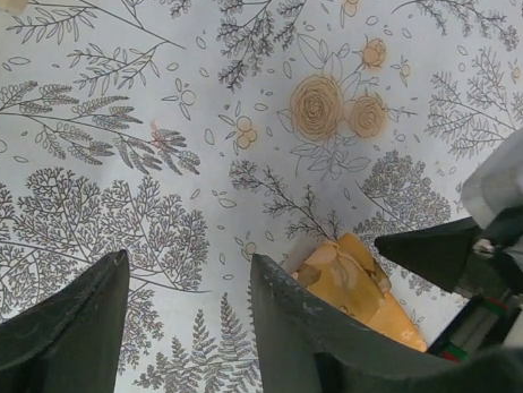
Are the gripper and the floral cloth at pixel [249, 88] aligned to within 3 centimeters?
Answer: nope
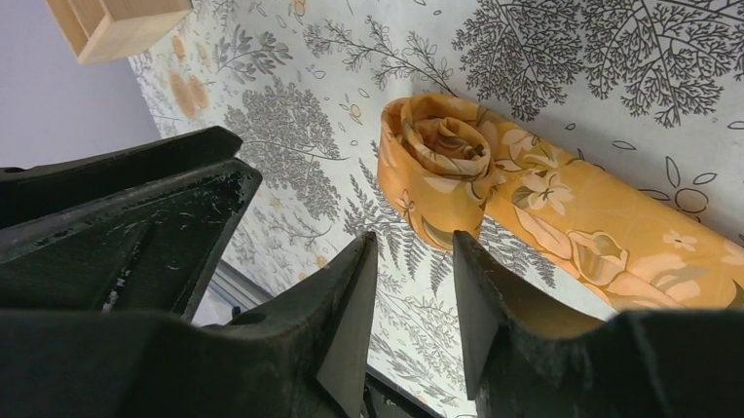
Are the gripper and the floral cloth at pixel [468, 167] aligned to within 1 centimeter?
Answer: nope
